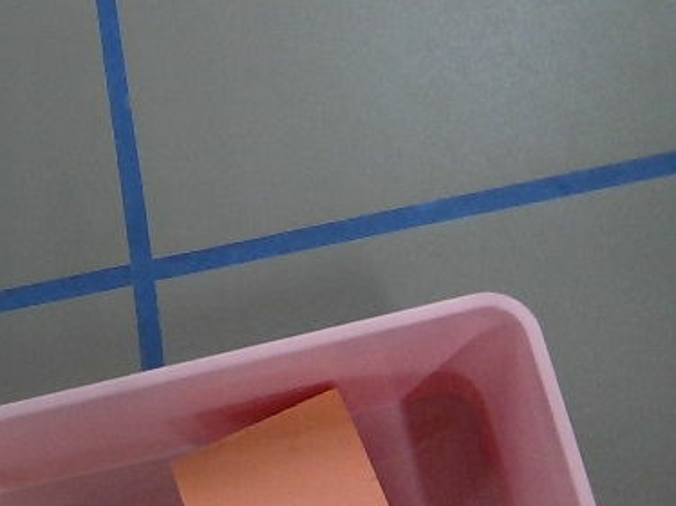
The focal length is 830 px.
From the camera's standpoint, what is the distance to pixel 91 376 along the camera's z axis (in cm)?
34.9

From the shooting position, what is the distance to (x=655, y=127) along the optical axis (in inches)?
14.58

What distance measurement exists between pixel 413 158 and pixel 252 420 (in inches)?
5.38

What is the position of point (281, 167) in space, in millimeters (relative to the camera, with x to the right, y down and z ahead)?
(-26, -39, 374)

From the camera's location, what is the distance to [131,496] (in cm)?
32.9

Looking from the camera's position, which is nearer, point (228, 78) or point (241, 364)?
point (241, 364)

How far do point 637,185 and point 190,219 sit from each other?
191 millimetres

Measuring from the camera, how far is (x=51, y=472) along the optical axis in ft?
1.060

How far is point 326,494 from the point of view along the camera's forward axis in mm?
269

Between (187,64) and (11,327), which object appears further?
(187,64)

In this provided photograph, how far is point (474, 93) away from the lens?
1.247 feet

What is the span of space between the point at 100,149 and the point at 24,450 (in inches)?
6.08

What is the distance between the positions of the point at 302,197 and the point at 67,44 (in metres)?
0.146

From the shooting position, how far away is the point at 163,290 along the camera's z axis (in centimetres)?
36.0

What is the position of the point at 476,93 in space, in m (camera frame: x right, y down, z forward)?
(0.062, -0.072, 0.380)

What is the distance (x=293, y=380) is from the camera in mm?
275

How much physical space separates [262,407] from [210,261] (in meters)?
0.087

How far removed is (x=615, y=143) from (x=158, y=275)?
20.6 centimetres

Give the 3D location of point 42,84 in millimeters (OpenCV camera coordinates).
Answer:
(-144, -83, 395)

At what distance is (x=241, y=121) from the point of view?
383 millimetres

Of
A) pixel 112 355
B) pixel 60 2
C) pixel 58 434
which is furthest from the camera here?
pixel 60 2

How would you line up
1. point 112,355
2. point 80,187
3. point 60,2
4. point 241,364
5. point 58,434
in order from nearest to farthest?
point 241,364, point 58,434, point 112,355, point 80,187, point 60,2
